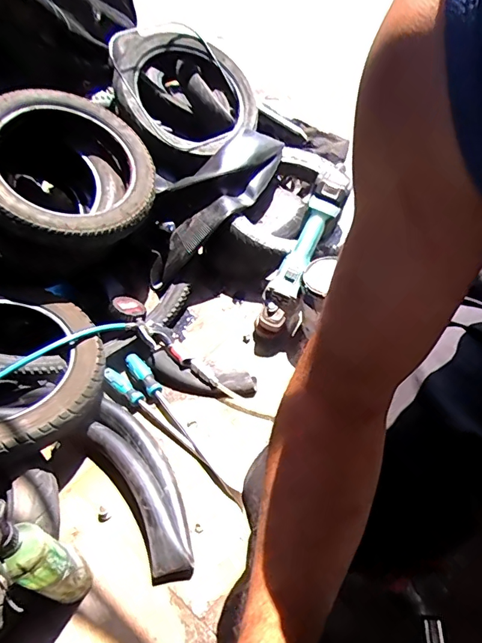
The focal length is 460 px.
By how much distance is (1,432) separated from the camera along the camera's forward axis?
66.6 cm

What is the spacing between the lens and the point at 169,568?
0.644 metres

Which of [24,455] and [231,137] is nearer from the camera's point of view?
[24,455]

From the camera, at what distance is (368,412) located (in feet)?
1.195

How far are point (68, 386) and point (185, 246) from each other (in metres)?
0.390

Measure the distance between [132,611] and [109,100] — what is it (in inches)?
51.58

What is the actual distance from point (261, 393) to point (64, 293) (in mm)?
455

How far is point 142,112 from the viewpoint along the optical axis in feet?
3.480

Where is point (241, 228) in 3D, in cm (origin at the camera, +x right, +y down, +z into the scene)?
(0.1, -20.4, 99.7)

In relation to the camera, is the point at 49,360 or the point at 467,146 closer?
the point at 467,146

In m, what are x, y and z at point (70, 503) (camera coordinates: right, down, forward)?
(-0.277, 0.294, 0.740)

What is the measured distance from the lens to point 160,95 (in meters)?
1.170

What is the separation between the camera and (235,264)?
1.009m

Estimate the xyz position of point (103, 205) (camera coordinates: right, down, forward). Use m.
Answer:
(-0.278, -0.234, 0.921)

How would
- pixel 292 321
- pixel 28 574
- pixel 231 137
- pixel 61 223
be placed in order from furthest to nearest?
pixel 231 137, pixel 292 321, pixel 61 223, pixel 28 574

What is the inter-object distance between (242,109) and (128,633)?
1118 millimetres

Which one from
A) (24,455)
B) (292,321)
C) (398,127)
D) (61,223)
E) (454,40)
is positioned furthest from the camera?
(292,321)

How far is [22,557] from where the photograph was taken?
1.719 ft

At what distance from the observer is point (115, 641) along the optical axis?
2.015 feet

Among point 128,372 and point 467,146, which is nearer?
point 467,146

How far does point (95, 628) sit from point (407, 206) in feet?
2.218

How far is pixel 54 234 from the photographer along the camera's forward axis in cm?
81.4

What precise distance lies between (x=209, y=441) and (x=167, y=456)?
7.6 cm
